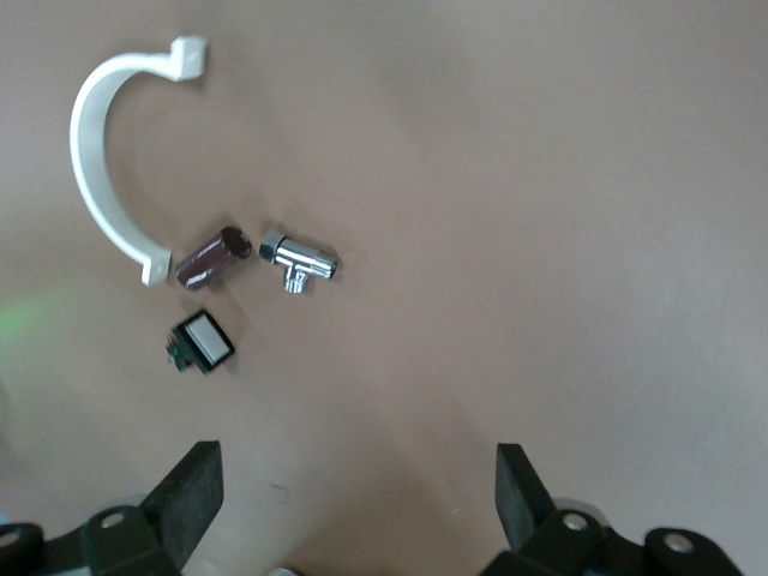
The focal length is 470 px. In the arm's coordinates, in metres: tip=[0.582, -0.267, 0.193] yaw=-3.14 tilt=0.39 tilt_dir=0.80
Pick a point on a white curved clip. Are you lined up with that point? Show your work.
White curved clip: at (90, 154)
Where the gripper would land: (447, 283)
Error right in the image ≈ -0.295 m
Error up in the image ≈ 0.093 m
Image right, in the arm's axes = (cos(yaw), sin(yaw)) = (cos(-3.14), sin(-3.14)) = (-1.000, -0.002)
Image up, in the arm's axes = (-sin(yaw), cos(yaw)) = (0.002, -1.000)
Move = error right · image right + error up · image up = -0.295 · (-1.000, -0.002) + 0.093 · (0.002, -1.000) = (0.295, -0.092) m
New position = tip + move = (0.582, -0.267) + (0.295, -0.092) = (0.877, -0.359) m
Distance to move = √(0.295² + (-0.092)²) = 0.309 m
Lined up (within 0.02 m)? 0.309 ≥ 0.02, so no
